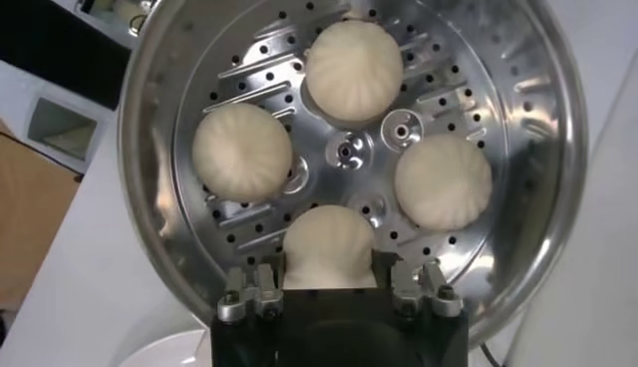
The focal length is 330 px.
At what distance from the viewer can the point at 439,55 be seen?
28.0 cm

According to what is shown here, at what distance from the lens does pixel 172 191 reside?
24.8 cm

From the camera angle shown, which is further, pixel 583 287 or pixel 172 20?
pixel 583 287

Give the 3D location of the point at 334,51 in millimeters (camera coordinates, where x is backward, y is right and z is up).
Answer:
(-234, 9, 99)

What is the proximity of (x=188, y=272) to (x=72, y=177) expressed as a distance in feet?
4.067

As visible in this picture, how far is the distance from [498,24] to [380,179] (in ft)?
0.473

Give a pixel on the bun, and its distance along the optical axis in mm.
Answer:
(329, 246), 231 mm

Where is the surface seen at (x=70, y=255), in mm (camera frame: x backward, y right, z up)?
(-403, -311, -82)

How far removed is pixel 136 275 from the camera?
16.04 inches

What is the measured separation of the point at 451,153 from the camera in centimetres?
23.4

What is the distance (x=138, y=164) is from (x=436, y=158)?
0.655ft

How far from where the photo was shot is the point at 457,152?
0.767 feet

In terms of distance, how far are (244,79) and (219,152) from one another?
0.081 metres

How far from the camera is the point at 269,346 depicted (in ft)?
0.426

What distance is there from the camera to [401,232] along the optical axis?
277 mm

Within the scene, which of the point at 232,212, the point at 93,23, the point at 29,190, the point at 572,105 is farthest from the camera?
the point at 29,190

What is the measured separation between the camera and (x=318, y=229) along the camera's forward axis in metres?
0.235

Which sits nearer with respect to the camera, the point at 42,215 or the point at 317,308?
the point at 317,308
